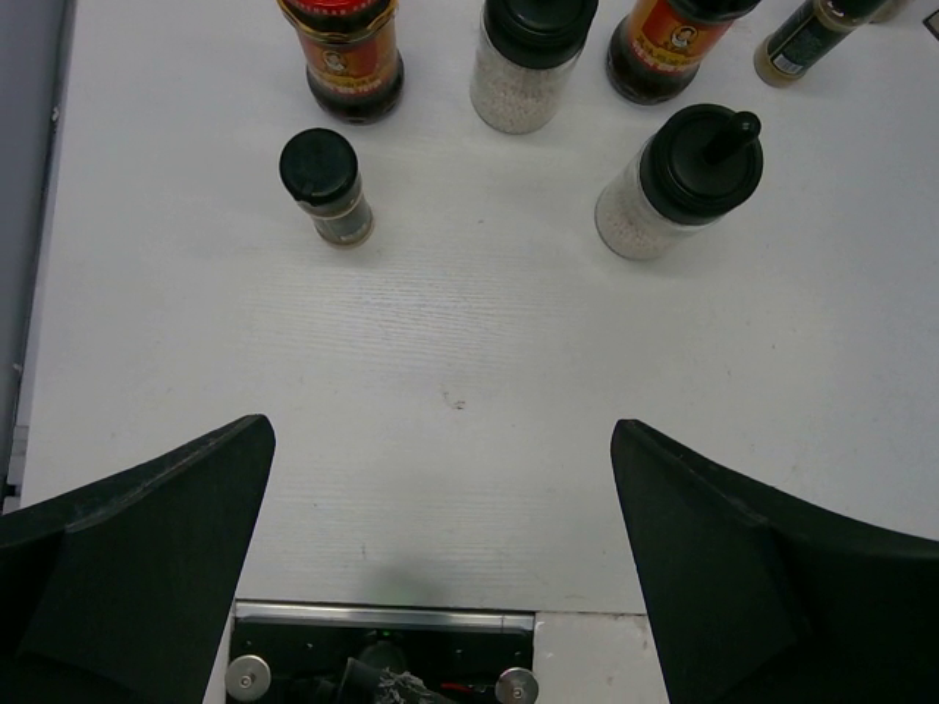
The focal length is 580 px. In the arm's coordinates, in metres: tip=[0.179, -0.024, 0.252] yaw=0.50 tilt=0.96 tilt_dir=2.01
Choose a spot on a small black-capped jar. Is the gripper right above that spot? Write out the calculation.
Small black-capped jar: at (320, 176)
Going straight down, the gripper lands at: (427, 411)
Error right in the image ≈ -0.057 m
Error up in the image ≈ 0.121 m
Image right, in the arm's axes = (cos(yaw), sin(yaw)) = (cos(0.50), sin(0.50)) = (0.878, 0.479)
Image up, in the arm's axes = (-sin(yaw), cos(yaw)) = (-0.479, 0.878)
Move = error right * image right + error up * image up = -0.057 * (0.878, 0.479) + 0.121 * (-0.479, 0.878) = (-0.108, 0.079) m
Target = tip + move = (0.179, -0.024) + (-0.108, 0.079) = (0.071, 0.055) m
Distance to move = sqrt((-0.108)^2 + 0.079^2) = 0.134 m
Lined up (within 0.02 m)? 0.134 >= 0.02, so no
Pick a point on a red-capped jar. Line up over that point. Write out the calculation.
Red-capped jar: at (346, 35)
Going straight down, the gripper lands at: (427, 411)
Error right in the image ≈ -0.045 m
Error up in the image ≈ 0.195 m
Image right, in the arm's axes = (cos(yaw), sin(yaw)) = (cos(0.50), sin(0.50)) = (0.878, 0.479)
Image up, in the arm's axes = (-sin(yaw), cos(yaw)) = (-0.479, 0.878)
Move = error right * image right + error up * image up = -0.045 * (0.878, 0.479) + 0.195 * (-0.479, 0.878) = (-0.133, 0.150) m
Target = tip + move = (0.179, -0.024) + (-0.133, 0.150) = (0.046, 0.126) m
Distance to move = sqrt((-0.133)^2 + 0.150^2) = 0.200 m
Already lined up (within 0.02 m)? 0.200 >= 0.02, so no
